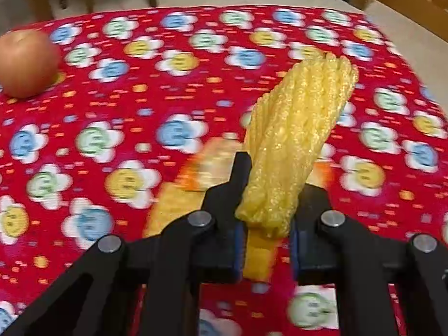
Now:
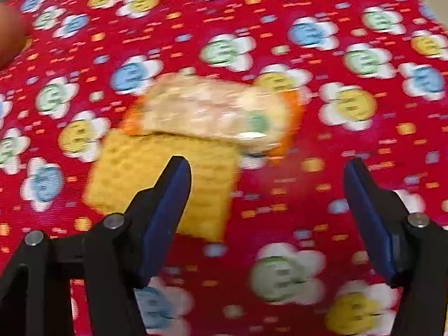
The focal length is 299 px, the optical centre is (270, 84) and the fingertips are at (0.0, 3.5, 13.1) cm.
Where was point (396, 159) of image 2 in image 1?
[399, 219]
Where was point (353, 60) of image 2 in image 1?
[367, 136]
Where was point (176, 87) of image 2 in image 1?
[227, 152]
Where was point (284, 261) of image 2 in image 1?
[315, 296]
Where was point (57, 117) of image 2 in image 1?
[102, 161]
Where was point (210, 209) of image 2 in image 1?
[260, 255]
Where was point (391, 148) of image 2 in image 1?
[395, 211]
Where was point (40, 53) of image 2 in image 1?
[78, 92]
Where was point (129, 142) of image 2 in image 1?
[185, 196]
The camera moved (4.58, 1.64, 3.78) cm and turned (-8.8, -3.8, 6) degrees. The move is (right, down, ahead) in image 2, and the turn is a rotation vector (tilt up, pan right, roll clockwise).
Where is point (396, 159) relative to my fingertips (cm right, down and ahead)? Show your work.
In image 1: (399, 219)
Lens distortion: too large to triangulate
Depth by eye ≈ 17.4 cm
Right of the camera ≈ 8.0 cm
Down from the camera ≈ 4.8 cm
From the fingertips = (right, down, depth) - fingertips = (8.0, 4.8, 17.4) - (0.0, 3.5, 13.1) = (8.0, 1.3, 4.3) cm
Would closing now pinch that exact spot? no
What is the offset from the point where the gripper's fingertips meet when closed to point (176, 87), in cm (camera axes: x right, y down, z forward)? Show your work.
In image 1: (227, 152)
Lens distortion: small
Corrected for the turn = (227, 152) rotated by (8.8, 3.8, -6) degrees = (253, 108)
Disparity in x = 253 - 176 = 77 px
Pixels from centre = 253 - 270 = -17 px
Depth = (focal length · move right - pixels from centre · move ahead) / disparity = (299 · 4.58 - (-17) · 3.78) / 77 = (1369.42 - (-64.26)) / 77 = 1433.68 / 77 = 18.6 cm
Right of the camera ≈ -6.1 cm
Down from the camera ≈ 0.2 cm
From the fingertips = (right, down, depth) - fingertips = (-6.1, 0.2, 18.6) - (0.0, 3.5, 13.1) = (-6.1, -3.3, 5.5) cm
Would closing now pinch that exact spot? no
